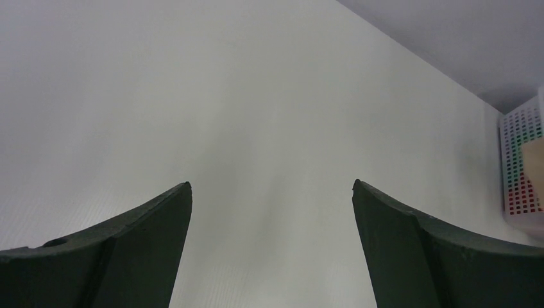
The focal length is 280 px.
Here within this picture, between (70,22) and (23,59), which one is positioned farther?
(70,22)

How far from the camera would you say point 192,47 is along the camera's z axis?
392 mm

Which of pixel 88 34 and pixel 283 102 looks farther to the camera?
pixel 283 102

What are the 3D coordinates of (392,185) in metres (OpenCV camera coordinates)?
(0.205, 0.053, 0.490)

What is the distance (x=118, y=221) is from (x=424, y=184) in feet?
1.794

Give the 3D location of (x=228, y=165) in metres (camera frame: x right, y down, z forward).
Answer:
(-0.065, 0.014, 0.370)

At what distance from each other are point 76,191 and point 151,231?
255 mm

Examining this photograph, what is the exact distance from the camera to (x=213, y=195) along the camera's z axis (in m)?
0.351

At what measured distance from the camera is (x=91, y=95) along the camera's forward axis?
0.321 metres

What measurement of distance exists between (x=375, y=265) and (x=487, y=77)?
2.460ft

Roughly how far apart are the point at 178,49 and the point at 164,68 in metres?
0.036

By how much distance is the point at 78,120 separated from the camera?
309mm

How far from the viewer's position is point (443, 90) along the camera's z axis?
636mm

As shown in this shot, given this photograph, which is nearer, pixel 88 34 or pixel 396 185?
pixel 88 34

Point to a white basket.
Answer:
(521, 167)

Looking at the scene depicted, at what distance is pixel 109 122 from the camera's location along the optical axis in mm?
322

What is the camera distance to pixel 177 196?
12.4cm

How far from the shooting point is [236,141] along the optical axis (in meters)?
0.383
